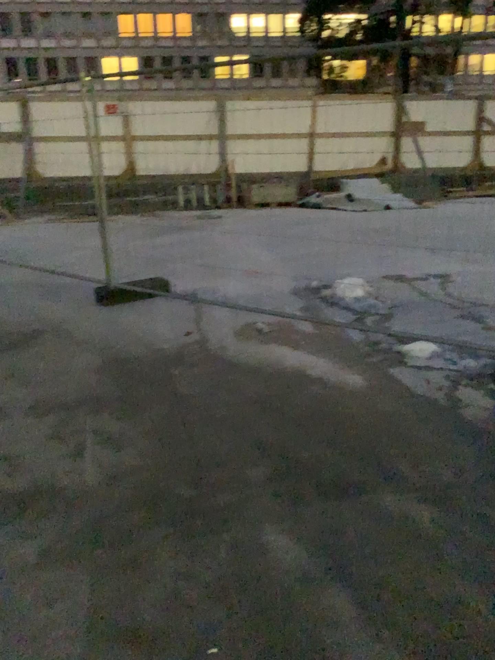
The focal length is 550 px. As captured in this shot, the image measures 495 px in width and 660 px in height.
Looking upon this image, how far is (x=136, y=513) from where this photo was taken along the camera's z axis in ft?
7.40

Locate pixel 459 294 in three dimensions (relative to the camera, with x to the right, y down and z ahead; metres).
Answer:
(1.88, -0.25, 4.82)

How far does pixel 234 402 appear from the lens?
316cm

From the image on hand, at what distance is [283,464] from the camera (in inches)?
101

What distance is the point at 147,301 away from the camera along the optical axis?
4926 millimetres

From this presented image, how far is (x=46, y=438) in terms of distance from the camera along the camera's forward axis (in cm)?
282

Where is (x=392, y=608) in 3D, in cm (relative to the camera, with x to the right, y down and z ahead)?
(48, 93, 178)

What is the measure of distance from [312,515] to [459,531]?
568 millimetres

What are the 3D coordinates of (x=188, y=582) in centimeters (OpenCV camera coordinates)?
(-20, 91, 191)

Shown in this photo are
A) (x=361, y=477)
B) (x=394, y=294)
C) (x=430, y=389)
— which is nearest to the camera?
(x=361, y=477)

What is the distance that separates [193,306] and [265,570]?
10.1ft

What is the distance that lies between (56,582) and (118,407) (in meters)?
1.28

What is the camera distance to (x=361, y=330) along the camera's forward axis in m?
4.11

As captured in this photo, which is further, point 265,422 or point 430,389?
point 430,389

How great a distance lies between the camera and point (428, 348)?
12.4 feet

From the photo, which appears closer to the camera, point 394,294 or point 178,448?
point 178,448

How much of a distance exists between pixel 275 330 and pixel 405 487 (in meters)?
2.03

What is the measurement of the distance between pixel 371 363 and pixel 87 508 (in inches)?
81.7

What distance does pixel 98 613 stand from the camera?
1.79 m

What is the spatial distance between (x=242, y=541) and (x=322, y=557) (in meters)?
0.31

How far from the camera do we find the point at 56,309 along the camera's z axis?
480cm

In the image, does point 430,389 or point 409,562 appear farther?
point 430,389

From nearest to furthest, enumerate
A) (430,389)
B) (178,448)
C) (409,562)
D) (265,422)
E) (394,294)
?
(409,562) → (178,448) → (265,422) → (430,389) → (394,294)
